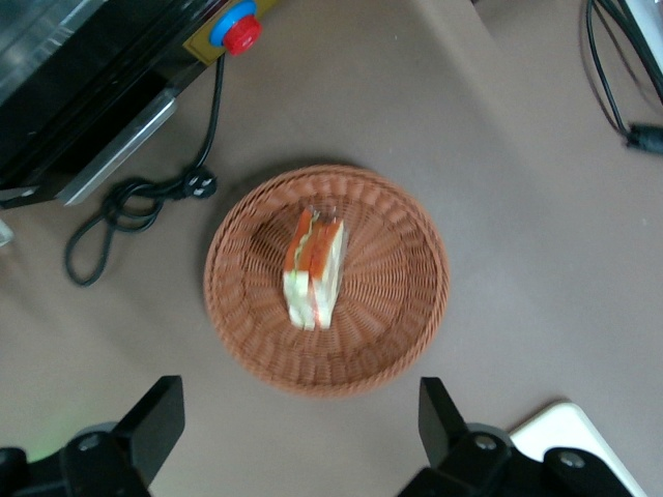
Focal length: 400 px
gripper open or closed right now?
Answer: Open, jaws wide apart.
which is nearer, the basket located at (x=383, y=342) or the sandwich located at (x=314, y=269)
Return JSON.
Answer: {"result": "sandwich"}
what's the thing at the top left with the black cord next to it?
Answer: It's a dark boxy piece of equipment with a red and blue button on a yellow panel.
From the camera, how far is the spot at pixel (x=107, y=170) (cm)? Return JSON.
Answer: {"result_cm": 38.7}
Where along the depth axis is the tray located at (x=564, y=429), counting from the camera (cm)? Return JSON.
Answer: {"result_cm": 61.4}
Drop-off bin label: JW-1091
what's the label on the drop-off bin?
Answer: The drop-off bin label is JW-1091.
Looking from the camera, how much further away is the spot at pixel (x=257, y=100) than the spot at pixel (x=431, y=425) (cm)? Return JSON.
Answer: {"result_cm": 34.6}
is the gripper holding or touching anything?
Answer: No, there's nothing between the jaws and they aren't touching anything.
